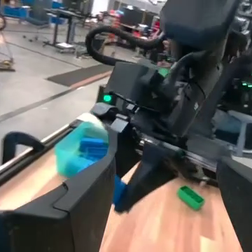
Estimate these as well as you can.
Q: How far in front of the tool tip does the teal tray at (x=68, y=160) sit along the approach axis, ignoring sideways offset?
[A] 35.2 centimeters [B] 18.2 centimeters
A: A
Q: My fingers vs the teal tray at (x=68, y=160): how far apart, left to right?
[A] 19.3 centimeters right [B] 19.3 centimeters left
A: B
